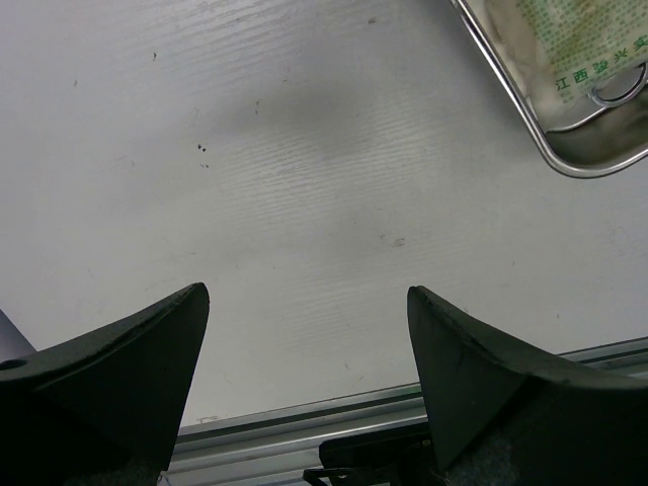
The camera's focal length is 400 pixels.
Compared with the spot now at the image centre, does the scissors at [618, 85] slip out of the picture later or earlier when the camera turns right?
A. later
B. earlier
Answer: A.
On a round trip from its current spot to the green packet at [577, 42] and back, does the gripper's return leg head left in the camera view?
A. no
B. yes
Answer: B.
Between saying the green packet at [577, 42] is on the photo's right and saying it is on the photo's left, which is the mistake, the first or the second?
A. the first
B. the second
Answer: B.
